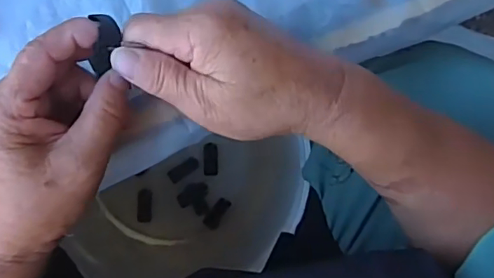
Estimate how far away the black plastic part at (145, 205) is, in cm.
79.5
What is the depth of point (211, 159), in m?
0.798
